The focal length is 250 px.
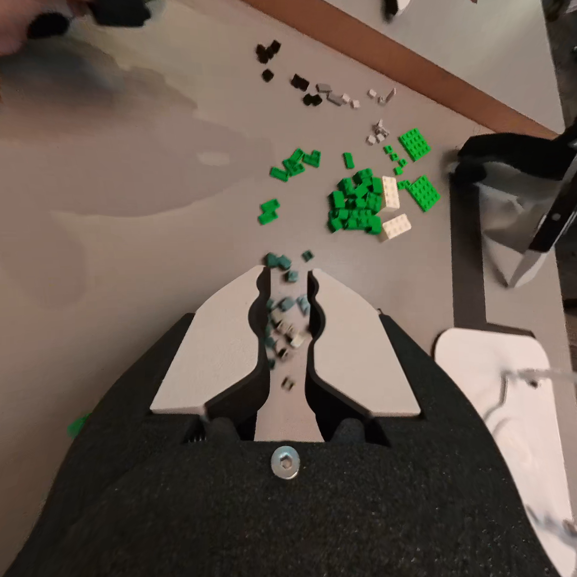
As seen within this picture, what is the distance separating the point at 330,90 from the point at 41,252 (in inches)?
11.23

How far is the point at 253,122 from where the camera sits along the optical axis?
0.224 m

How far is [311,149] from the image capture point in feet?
0.785

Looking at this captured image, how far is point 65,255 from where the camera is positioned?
15.9 centimetres

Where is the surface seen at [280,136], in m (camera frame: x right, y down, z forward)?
(-0.008, -0.139, 0.230)

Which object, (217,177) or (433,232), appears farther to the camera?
(433,232)

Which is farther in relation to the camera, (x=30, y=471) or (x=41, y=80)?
(x=41, y=80)

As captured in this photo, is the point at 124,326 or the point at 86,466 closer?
the point at 86,466

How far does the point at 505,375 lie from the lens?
261 mm

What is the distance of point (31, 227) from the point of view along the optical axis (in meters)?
0.156

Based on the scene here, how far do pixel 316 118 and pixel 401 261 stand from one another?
165 millimetres

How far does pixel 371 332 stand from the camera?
0.086 meters

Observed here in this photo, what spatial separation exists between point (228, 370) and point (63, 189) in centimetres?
18.5

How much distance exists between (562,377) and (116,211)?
1.273 feet

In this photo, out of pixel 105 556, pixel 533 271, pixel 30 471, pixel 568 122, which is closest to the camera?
pixel 105 556

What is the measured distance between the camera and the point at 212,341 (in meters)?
0.082

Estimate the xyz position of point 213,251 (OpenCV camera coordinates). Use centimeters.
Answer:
(-5.8, -2.8, 19.1)

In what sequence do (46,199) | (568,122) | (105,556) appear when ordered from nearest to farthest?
1. (105,556)
2. (46,199)
3. (568,122)

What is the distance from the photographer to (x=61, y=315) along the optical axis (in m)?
0.153

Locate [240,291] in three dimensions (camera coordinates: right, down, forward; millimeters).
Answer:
(-21, 1, 106)

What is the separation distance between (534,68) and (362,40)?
29.5cm

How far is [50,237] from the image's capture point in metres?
0.159

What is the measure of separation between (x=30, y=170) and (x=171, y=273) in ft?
0.353
